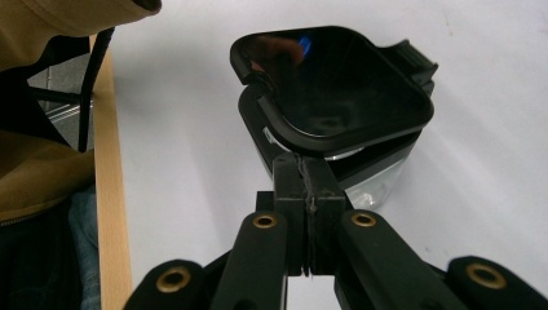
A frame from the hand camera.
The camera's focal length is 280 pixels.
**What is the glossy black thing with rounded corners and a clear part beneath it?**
A container with a black lid

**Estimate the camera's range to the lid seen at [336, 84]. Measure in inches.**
5.1

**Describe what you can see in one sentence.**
A black gripper reaches toward a clear container with a shiny black lid on a white table with a wooden edge, and part of a person in tan and dark clothing is visible at the left.

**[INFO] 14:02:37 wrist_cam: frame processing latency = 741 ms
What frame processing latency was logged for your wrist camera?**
741 ms

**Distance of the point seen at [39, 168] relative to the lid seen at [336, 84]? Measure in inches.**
13.2

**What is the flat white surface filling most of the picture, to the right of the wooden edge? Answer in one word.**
Table

